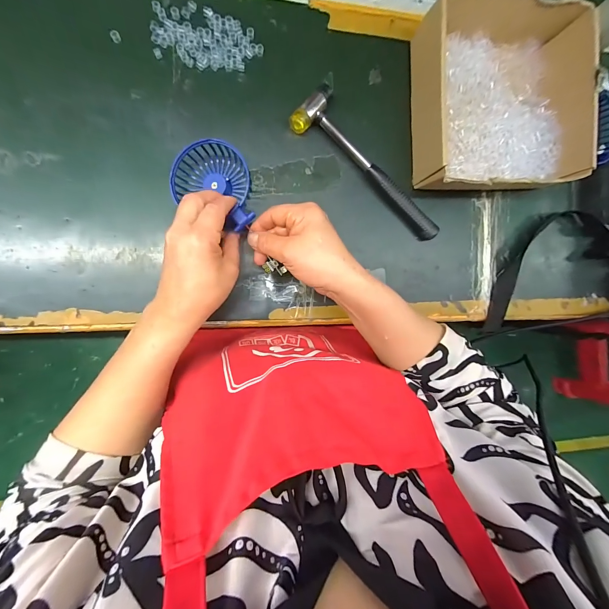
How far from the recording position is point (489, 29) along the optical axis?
354 mm

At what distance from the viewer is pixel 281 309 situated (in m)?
0.369

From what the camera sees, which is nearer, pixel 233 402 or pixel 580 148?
pixel 233 402

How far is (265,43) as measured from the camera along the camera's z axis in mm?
331

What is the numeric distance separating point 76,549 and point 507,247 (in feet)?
1.789

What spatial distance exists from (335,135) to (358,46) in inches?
5.04

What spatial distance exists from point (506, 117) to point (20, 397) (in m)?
1.445

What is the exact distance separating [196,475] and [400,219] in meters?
0.358

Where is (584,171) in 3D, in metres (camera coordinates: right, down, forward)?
(0.339, -0.163, 0.355)

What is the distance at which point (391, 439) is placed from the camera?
0.237 m

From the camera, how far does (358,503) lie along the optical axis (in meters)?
0.207

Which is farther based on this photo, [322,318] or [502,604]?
[322,318]

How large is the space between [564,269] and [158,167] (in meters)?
0.588

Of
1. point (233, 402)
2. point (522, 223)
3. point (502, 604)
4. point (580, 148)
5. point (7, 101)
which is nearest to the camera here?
point (502, 604)

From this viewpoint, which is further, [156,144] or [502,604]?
[156,144]

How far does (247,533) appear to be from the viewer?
18.2cm

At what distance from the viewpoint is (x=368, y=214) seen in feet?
1.248

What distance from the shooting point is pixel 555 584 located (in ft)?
0.531

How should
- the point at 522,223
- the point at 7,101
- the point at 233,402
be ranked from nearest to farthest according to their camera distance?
the point at 233,402 < the point at 7,101 < the point at 522,223

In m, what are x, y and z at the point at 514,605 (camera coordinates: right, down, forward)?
(0.104, 0.150, 0.152)

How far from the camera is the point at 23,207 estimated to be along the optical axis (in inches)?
12.06

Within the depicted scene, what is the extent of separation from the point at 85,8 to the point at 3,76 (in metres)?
0.117

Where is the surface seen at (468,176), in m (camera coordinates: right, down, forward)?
(0.216, -0.172, 0.383)
